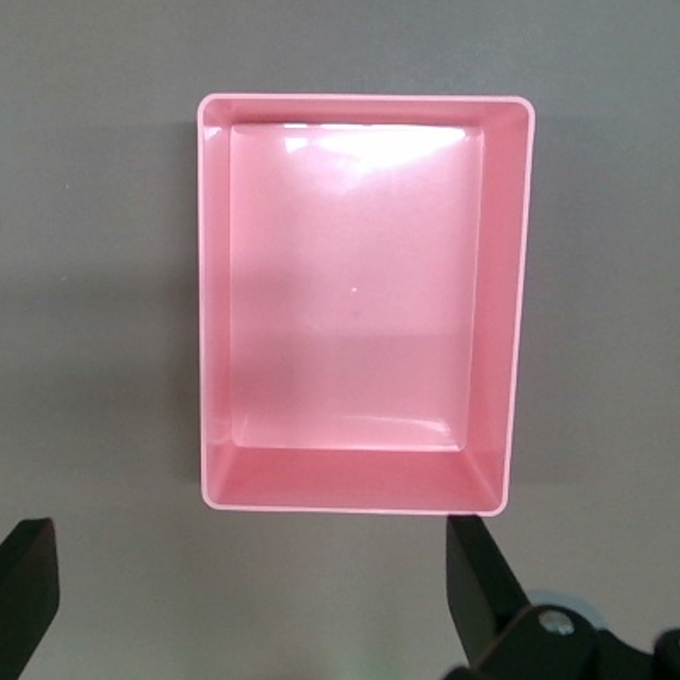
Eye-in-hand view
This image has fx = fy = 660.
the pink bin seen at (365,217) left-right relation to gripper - right
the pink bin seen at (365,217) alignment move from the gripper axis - right: 3 inches, up: 3 inches
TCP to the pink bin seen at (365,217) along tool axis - 17 inches
